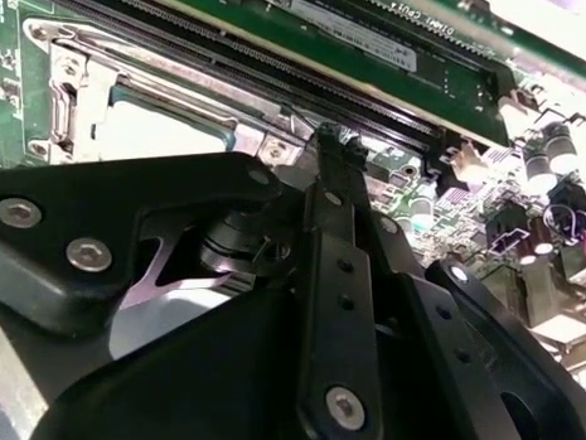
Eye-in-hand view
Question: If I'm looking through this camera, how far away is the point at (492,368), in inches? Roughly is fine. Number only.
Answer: 4

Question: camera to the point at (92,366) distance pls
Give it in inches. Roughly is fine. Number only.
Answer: 3

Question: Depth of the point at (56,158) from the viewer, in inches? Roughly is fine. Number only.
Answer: 7

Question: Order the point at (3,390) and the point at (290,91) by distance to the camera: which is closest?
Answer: point at (3,390)

